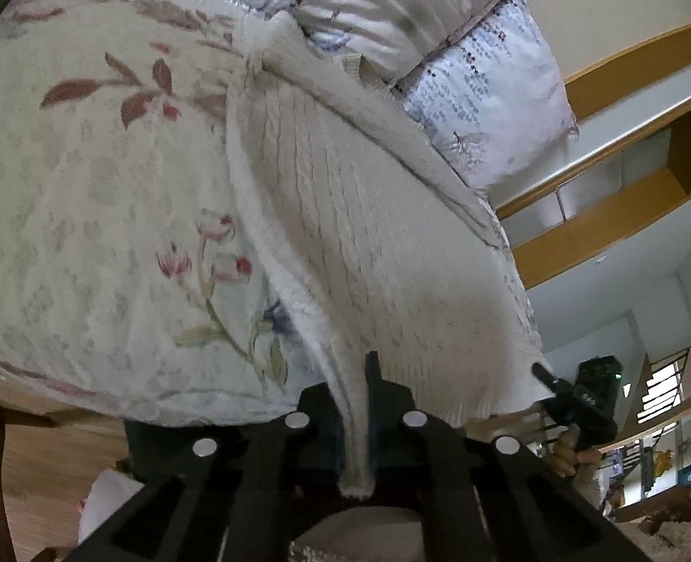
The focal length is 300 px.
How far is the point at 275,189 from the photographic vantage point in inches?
5.68

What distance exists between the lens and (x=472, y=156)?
0.566 meters

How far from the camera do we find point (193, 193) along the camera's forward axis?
11.6 cm

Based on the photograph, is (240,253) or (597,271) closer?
(240,253)

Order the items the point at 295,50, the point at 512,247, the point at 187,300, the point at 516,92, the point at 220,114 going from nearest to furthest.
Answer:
the point at 187,300 < the point at 220,114 < the point at 295,50 < the point at 516,92 < the point at 512,247

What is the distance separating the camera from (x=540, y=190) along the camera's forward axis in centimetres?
85.1

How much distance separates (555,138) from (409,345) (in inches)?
28.99

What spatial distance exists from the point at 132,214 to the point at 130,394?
0.065 metres

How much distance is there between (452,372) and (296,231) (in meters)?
0.147

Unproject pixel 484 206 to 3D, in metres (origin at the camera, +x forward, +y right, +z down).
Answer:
(0.713, 0.364, -0.199)

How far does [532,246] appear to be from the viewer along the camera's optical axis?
5.472ft

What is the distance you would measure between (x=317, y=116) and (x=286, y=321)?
177 mm

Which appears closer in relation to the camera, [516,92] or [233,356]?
[233,356]

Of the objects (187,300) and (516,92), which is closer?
(187,300)

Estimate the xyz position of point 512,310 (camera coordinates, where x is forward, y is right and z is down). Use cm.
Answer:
(44.7, 28.1, 4.9)

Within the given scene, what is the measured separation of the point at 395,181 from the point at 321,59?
20.4 centimetres

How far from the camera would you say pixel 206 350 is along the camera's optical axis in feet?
0.309

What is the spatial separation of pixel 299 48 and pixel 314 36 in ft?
0.304

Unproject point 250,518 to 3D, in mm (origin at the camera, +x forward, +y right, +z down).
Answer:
(43, -19, 47)

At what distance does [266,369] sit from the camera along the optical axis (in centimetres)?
10.9

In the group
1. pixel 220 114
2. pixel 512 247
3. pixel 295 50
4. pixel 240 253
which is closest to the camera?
pixel 240 253

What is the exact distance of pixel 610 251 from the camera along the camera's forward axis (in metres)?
1.382

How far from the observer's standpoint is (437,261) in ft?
0.868
